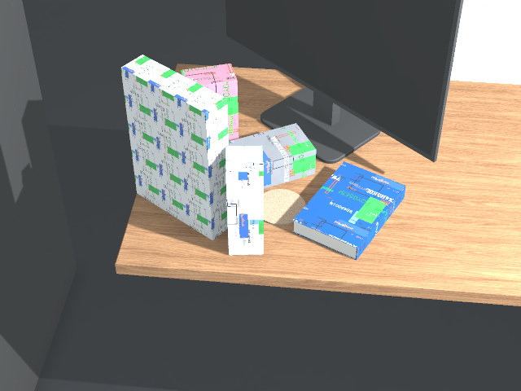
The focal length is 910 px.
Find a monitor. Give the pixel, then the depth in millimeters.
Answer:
(354, 67), 1753 millimeters

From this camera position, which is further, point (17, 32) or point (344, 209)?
point (17, 32)

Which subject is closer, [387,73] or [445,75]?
[445,75]

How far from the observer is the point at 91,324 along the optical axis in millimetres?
2494

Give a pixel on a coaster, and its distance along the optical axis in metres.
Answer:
[282,206], 1.740 metres

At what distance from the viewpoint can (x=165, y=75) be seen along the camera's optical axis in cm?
155.6

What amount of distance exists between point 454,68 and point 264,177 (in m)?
1.683

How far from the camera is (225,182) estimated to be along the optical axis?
1622mm

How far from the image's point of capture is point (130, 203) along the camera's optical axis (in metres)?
2.852

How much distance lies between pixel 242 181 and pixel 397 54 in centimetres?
38.3

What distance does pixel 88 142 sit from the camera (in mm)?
3076

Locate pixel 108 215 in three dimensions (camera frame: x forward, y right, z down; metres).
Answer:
(2.812, -0.470, 0.062)

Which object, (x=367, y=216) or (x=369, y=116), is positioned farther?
(x=369, y=116)

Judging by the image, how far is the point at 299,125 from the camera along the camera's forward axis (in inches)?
75.43

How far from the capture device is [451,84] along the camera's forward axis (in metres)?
2.039

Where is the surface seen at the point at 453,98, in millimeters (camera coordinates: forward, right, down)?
(1999, 424, -212)

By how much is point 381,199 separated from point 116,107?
5.596 ft

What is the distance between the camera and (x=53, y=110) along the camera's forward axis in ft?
10.522

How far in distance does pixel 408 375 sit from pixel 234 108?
37.64 inches
